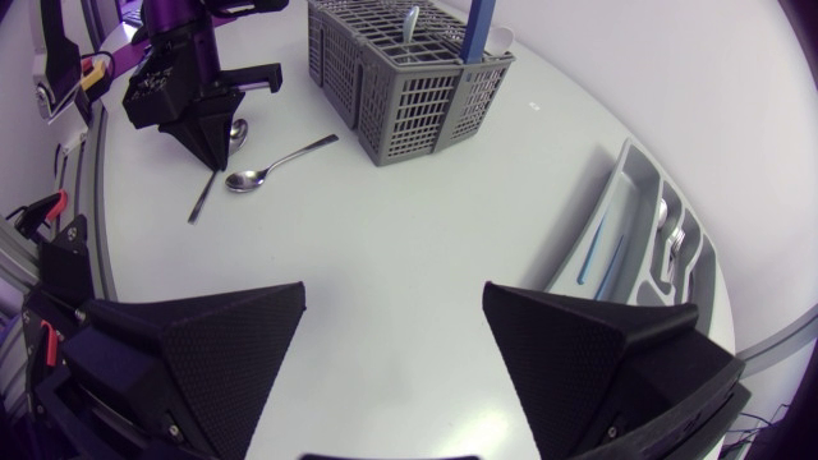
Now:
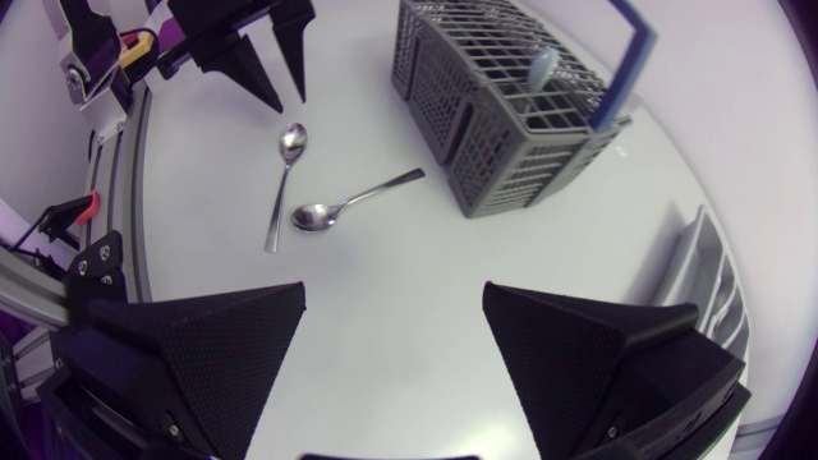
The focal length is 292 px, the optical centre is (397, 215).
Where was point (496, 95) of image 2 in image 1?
[372, 47]
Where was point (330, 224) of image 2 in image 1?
[259, 183]
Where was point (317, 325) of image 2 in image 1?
[252, 269]
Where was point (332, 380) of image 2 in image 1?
hidden
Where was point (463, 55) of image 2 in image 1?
[348, 27]
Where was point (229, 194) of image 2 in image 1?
[176, 178]
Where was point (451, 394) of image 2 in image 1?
[383, 319]
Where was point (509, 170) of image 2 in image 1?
[394, 107]
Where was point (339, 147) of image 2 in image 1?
[265, 129]
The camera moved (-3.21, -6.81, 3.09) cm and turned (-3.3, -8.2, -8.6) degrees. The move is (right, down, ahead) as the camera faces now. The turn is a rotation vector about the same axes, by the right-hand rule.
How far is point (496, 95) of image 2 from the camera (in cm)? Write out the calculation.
In image 1: (372, 47)
Lens distortion: too large to triangulate
Estimated depth ≈ 16.3 cm
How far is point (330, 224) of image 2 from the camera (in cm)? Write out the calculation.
In image 1: (259, 183)
Lens distortion: too large to triangulate
Estimated depth ≈ 24.0 cm
